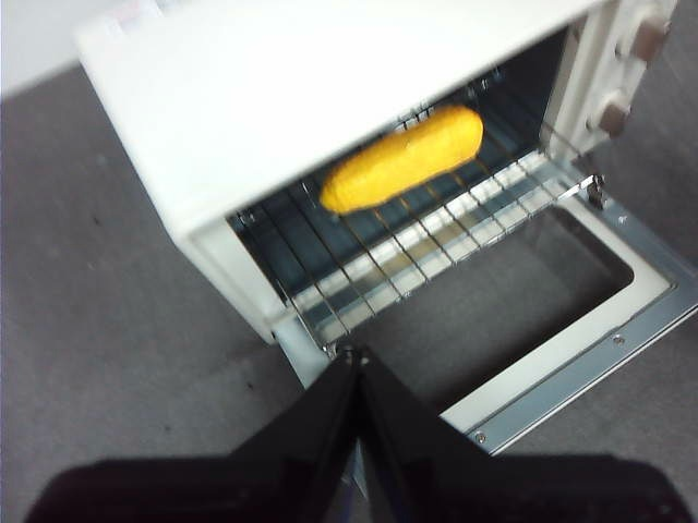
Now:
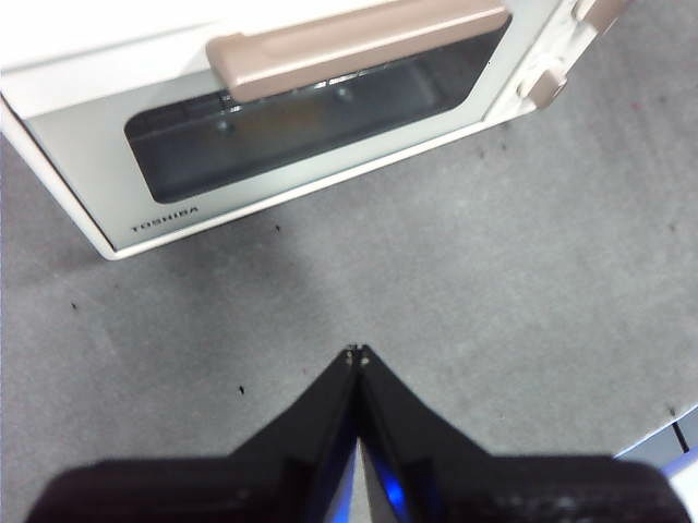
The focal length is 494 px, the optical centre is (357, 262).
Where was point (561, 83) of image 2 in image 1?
[627, 109]
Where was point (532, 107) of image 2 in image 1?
[607, 135]
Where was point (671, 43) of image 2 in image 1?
out of view
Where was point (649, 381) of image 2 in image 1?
out of view
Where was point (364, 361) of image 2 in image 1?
on the gripper
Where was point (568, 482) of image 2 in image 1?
on the gripper
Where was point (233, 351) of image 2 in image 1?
hidden
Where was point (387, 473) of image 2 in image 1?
on the gripper
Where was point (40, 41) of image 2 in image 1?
[217, 202]
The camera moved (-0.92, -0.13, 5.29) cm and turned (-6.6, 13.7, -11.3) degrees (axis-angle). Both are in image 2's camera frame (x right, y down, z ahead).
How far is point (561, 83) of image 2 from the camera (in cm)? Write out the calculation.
In image 1: (627, 109)
Lens distortion: small
Corrected for the turn = (627, 109) rotated by (6.6, -13.7, 11.3) degrees = (523, 105)
Shift in x = 523 - 561 = -38 px
Pixels from centre = 523 - 357 = 166 px
Depth = (focal length * move right - pixels from centre * move ahead) / shift = (494 * (-0.92) - 166 * 5.29) / (-38) = (-454.48 - 878.14) / (-38) = -1332.62 / (-38) = 35.1 cm
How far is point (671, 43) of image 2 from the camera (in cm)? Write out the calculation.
In image 1: out of view, so can't triangulate
Depth: about 52.9 cm
